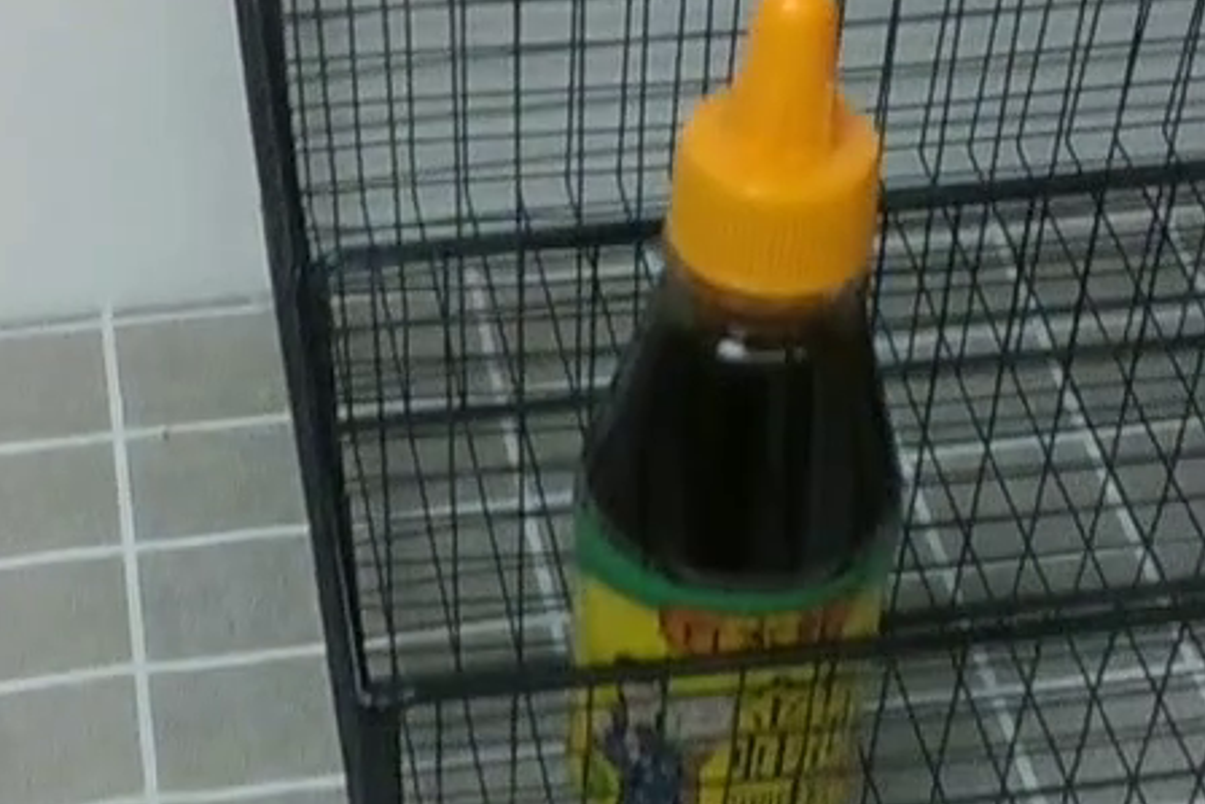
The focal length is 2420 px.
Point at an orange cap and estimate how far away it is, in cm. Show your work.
Pixel: (784, 159)
Opposite edges: (684, 128), (877, 139)
Size in the image = √((877 - 684)² + (139 - 128)²) = 193 px
Physical size ≈ 2.9 cm
Depth = focal length × physical size / size in the image = 2420 × 2.9 / 193 = 36.4 cm
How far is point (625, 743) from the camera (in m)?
0.435
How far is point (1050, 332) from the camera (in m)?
0.628
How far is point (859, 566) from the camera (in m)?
0.403
